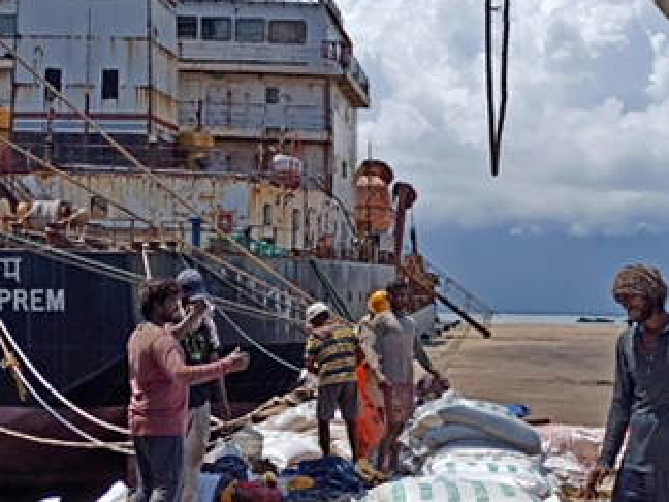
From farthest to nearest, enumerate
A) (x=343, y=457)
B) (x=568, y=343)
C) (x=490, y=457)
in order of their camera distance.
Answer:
(x=568, y=343), (x=343, y=457), (x=490, y=457)

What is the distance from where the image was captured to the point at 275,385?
1538 cm

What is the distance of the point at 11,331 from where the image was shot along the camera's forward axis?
41.1ft

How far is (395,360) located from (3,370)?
5.25m

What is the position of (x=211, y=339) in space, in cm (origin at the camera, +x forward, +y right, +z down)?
(737, -70, 51)

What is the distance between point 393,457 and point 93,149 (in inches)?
416

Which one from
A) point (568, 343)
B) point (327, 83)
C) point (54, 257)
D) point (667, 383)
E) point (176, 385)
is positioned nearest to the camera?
point (667, 383)

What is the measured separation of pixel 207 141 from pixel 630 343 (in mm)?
14359

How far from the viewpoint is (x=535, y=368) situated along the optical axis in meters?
22.8

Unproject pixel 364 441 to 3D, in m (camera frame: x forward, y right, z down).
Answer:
(9.40, 0.22, 1.40)

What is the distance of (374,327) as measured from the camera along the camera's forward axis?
8.72 metres

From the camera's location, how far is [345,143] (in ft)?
82.2

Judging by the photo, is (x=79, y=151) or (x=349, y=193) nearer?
(x=79, y=151)

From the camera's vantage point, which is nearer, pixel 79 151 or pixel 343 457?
pixel 343 457

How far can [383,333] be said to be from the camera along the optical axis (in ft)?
28.3

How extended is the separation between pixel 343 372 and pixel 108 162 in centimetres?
976

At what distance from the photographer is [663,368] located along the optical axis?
4.43 metres

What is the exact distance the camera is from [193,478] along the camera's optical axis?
24.2 feet

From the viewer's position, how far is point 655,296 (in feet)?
14.7

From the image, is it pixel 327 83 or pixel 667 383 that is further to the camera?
pixel 327 83

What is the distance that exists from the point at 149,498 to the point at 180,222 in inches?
386

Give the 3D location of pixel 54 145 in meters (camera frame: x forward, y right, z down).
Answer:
(17.98, -3.85, -1.45)

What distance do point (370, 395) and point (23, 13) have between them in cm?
1249
